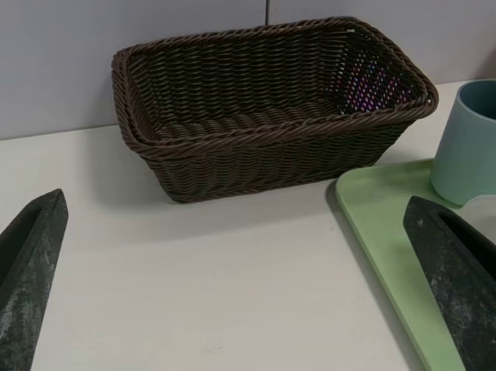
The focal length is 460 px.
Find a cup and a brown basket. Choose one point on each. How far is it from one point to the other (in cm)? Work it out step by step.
Cup: pixel (484, 128), depth ≈ 37.7 cm
Brown basket: pixel (261, 108), depth ≈ 57.3 cm
Offset in the image plane ≈ 17.3 cm
Depth offset = 57.3 - 37.7 = 19.6 cm
Straight-line distance = sqrt(offset in the image plane^2 + depth offset^2) = sqrt(17.3^2 + 19.6^2) = 26.1 cm
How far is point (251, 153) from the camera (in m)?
0.417
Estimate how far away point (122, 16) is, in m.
0.494
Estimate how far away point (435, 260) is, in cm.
11.0
